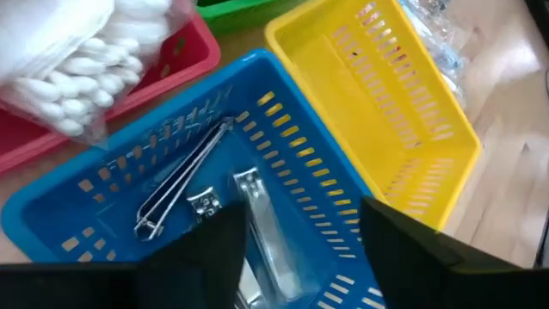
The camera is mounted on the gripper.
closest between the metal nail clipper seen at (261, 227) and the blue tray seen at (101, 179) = the blue tray
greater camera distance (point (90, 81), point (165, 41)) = point (165, 41)
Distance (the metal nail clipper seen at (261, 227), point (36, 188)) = 11 centimetres
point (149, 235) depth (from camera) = 14 centimetres
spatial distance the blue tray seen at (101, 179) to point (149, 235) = 5 centimetres
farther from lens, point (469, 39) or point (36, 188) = point (469, 39)
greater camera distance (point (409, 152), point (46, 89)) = point (409, 152)
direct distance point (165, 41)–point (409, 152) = 20 centimetres
